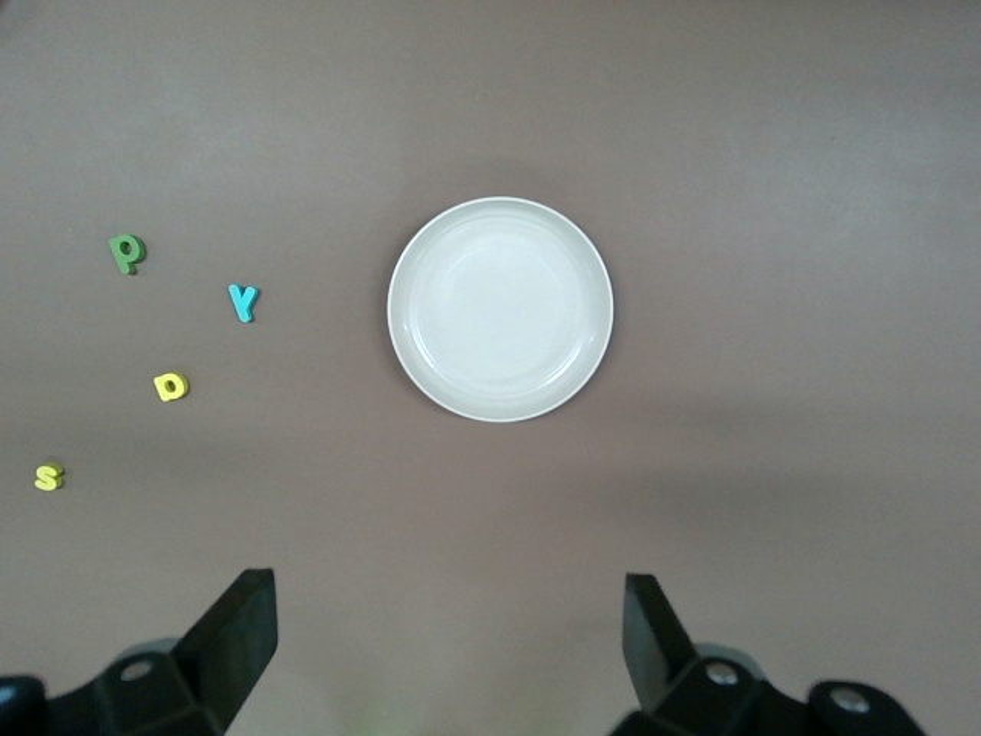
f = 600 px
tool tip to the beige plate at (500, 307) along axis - 38.6 cm
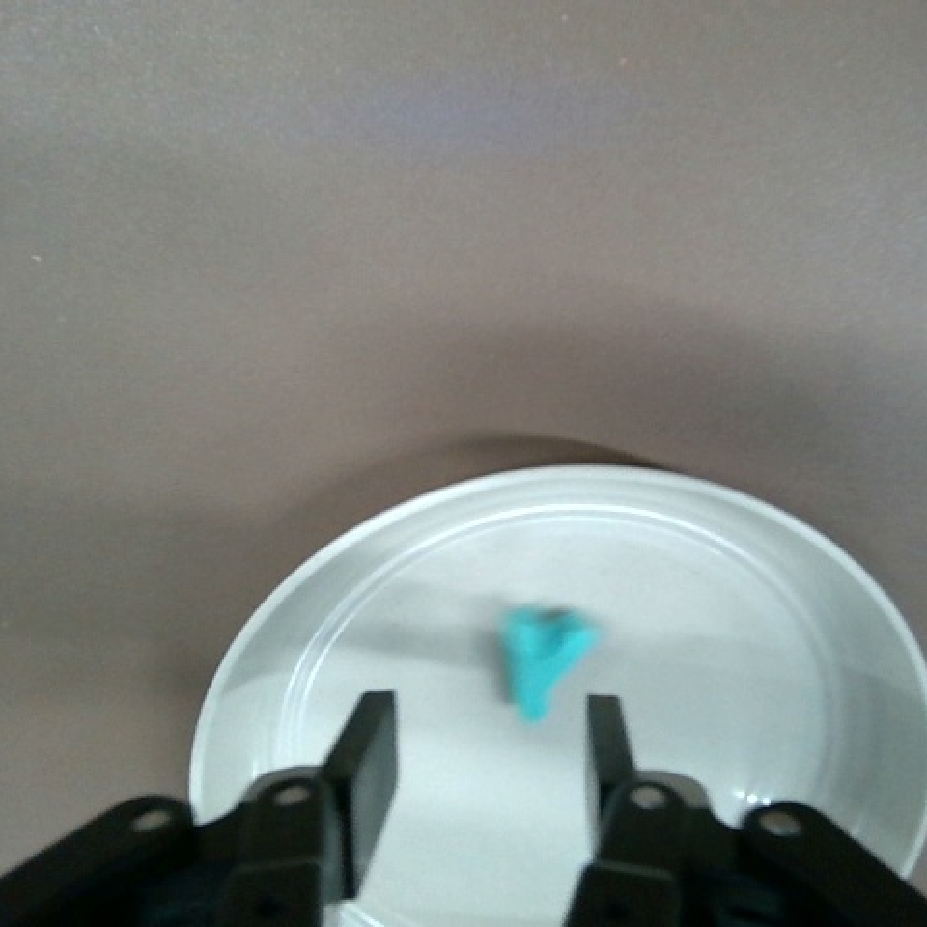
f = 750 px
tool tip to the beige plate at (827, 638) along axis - 3.4 cm
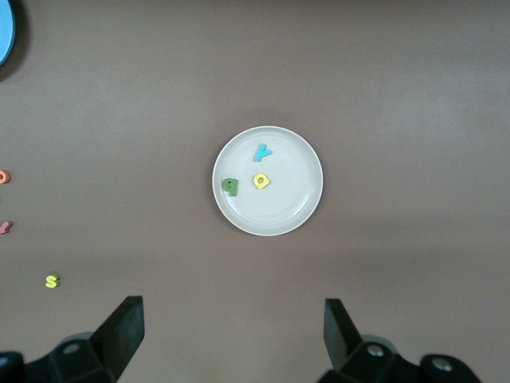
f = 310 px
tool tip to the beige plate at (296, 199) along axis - 41.4 cm
